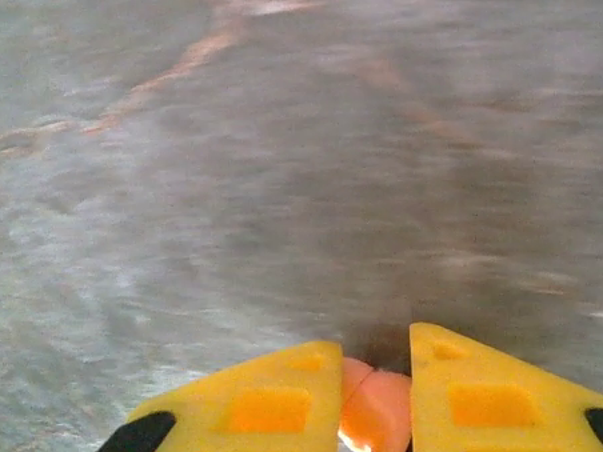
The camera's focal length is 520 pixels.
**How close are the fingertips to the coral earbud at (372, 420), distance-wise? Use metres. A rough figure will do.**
About 0.01 metres

